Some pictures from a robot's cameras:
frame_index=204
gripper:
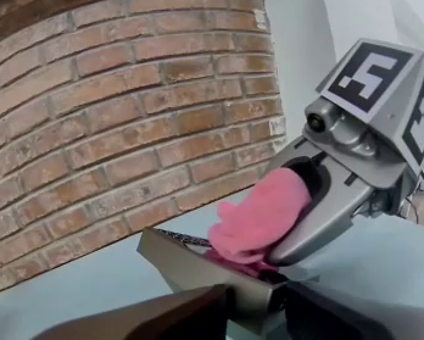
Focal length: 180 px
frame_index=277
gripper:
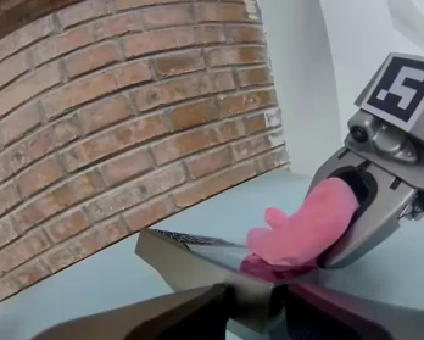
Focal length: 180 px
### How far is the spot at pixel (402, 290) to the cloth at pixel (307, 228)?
7.1 in

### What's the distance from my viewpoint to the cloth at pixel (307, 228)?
4.7 in

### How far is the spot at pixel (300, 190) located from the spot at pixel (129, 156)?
15.0 in

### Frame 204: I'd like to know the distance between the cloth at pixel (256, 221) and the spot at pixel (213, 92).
14.8 in

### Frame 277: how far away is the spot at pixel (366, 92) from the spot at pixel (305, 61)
11.6 in

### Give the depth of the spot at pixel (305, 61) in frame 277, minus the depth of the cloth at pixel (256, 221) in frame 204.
9.4 in

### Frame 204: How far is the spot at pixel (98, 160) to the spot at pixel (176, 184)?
6.8 in

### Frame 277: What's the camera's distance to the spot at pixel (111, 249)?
15.0 in

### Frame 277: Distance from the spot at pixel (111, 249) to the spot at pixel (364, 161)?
19.0 in

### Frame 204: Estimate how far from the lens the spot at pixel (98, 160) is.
14.5 in

